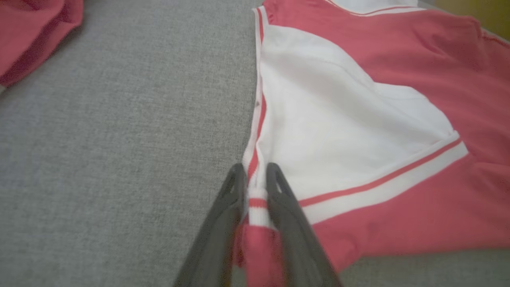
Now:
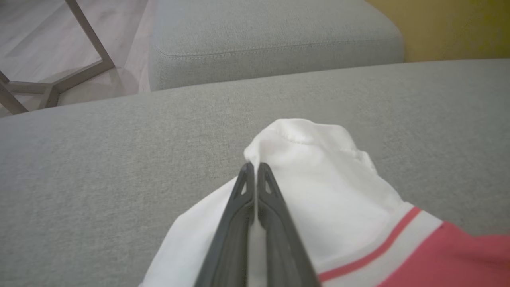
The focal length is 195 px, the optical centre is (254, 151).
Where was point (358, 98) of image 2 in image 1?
out of view
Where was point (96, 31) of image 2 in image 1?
out of view
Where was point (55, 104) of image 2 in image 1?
out of view
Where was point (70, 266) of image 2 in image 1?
out of view
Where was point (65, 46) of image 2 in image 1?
out of view
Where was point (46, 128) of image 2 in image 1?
out of view
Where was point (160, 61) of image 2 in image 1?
out of view
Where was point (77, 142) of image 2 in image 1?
out of view
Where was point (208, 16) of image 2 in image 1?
out of view
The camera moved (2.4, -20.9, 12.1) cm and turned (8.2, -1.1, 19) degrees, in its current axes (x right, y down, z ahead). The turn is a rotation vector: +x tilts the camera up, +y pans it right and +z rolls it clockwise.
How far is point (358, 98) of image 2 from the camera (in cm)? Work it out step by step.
Match in image 1: out of view, so can't triangulate
Depth ≈ 19.2 cm
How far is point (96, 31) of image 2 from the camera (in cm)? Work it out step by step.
Match in image 1: out of view, so can't triangulate
Depth ≈ 115.0 cm
